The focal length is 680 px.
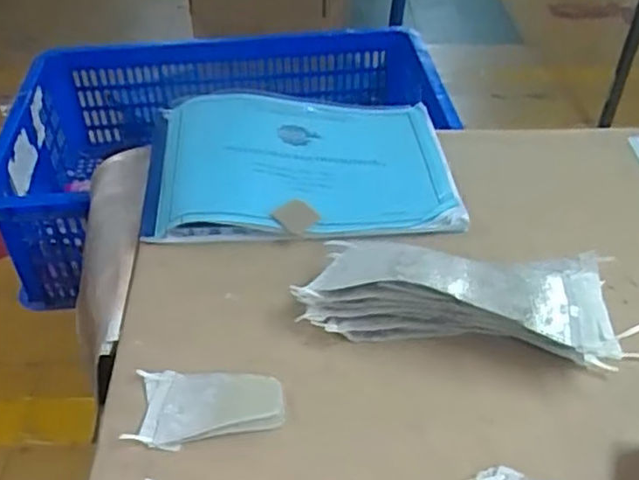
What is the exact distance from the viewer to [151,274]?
0.55 metres

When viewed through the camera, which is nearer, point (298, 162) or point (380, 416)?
point (380, 416)

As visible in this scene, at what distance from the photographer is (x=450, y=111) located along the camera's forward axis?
0.91 meters

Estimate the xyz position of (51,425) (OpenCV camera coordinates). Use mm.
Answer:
(-502, 347, 1232)

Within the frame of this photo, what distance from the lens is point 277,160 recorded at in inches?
25.47

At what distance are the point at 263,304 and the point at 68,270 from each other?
1.366 feet

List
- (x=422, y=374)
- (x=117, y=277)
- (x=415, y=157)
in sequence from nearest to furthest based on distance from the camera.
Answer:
(x=422, y=374)
(x=117, y=277)
(x=415, y=157)

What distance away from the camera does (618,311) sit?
53.9cm

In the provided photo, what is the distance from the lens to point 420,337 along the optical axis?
517 mm

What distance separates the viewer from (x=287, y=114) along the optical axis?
27.45 inches

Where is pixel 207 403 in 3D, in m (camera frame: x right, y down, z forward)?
(-0.078, 0.113, 0.460)

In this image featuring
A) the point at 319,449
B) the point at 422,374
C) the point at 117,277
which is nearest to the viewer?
the point at 319,449

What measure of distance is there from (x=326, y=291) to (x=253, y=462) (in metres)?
0.14

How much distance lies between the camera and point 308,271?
536 millimetres

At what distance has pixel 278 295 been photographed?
52.7cm

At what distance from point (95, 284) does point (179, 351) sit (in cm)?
11.0

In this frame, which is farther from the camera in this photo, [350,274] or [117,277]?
[117,277]

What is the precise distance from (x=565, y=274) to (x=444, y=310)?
0.09 m

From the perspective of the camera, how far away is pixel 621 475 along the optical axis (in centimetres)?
43.4

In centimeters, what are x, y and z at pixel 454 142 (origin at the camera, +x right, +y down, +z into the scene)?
(13.4, -9.7, 68.8)

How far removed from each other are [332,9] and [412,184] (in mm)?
1069

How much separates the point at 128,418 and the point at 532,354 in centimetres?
29.2

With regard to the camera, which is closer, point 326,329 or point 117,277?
point 326,329
